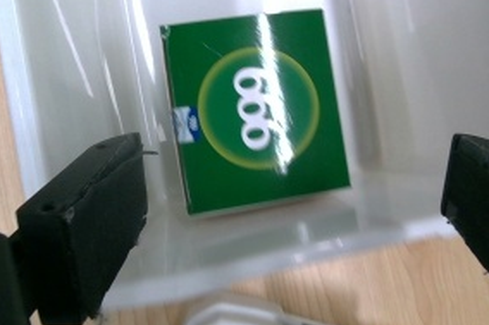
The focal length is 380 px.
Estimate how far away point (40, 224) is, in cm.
6.2
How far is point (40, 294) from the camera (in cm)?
6.6
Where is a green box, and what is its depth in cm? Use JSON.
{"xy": [248, 62], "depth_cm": 17.1}
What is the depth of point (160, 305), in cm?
23.6
